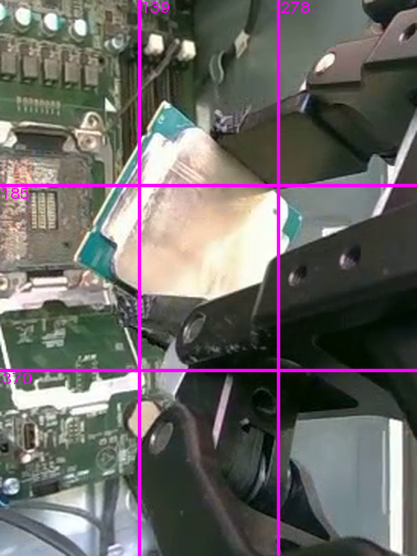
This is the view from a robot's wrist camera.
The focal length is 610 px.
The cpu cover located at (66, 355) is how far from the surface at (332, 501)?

approx. 5.8 inches

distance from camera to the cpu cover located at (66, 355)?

approx. 12.3 inches

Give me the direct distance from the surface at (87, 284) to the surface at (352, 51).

approx. 8.7 inches

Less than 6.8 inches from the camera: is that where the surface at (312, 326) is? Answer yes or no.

yes

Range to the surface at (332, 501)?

approx. 10.4 inches

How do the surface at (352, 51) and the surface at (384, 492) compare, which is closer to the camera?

the surface at (352, 51)

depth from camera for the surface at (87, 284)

approx. 12.2 inches

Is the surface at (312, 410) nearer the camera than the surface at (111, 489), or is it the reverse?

the surface at (312, 410)

